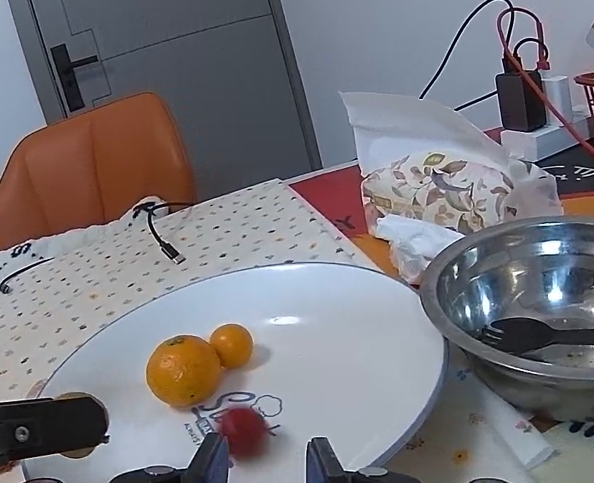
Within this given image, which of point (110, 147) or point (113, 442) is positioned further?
point (110, 147)

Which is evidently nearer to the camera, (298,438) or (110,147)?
(298,438)

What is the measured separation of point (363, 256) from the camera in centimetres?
39.8

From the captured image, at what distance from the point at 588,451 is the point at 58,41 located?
6.020 feet

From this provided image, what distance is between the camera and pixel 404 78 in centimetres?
122.3

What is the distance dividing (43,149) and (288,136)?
41.57 inches

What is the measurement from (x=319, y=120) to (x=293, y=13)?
393 mm

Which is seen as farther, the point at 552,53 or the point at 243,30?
the point at 243,30

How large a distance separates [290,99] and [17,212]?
1.154 metres

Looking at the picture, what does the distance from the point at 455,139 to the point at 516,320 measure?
0.151m

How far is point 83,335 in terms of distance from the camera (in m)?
0.398

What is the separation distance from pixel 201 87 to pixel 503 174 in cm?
160.2

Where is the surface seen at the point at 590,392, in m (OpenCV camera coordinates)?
(0.114, 0.054, 0.178)

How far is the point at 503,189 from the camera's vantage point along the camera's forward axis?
0.330m

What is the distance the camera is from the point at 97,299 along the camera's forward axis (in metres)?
0.459

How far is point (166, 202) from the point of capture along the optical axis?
948 mm

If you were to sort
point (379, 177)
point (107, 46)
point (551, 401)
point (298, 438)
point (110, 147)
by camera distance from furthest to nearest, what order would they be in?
point (107, 46), point (110, 147), point (379, 177), point (298, 438), point (551, 401)

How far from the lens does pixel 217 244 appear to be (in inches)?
20.23

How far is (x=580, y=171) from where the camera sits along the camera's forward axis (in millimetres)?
497

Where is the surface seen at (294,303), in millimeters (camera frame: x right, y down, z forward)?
(-1, 36, 313)

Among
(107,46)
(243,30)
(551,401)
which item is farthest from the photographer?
(243,30)

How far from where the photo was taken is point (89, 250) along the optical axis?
62.3 centimetres

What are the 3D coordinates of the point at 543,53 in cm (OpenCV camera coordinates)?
(28.6, -22.7, 55.2)
